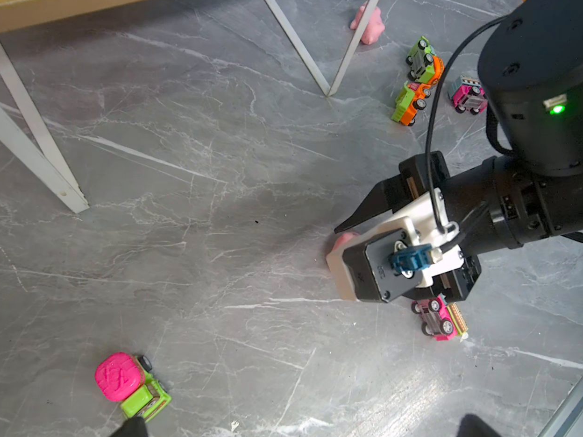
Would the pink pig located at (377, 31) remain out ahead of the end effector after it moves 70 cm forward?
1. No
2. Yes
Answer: 1
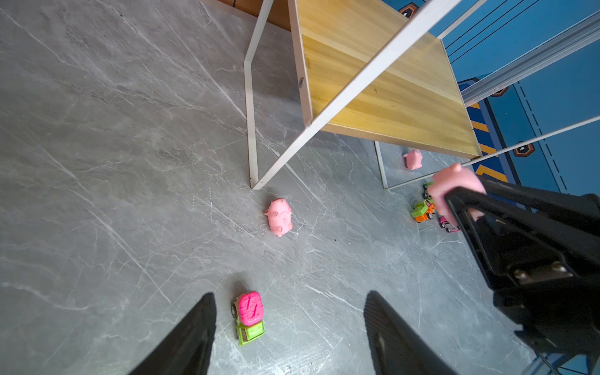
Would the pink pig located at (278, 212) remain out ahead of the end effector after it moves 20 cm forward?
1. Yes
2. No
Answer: 2
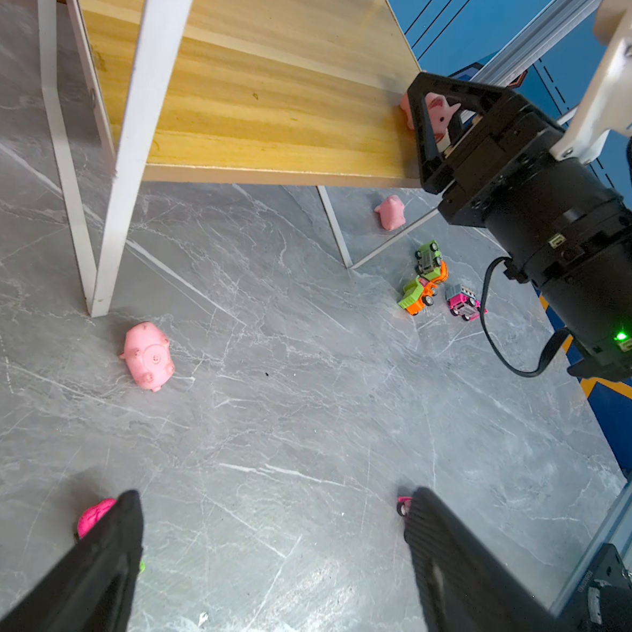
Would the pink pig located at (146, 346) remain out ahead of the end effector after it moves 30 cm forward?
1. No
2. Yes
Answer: 1
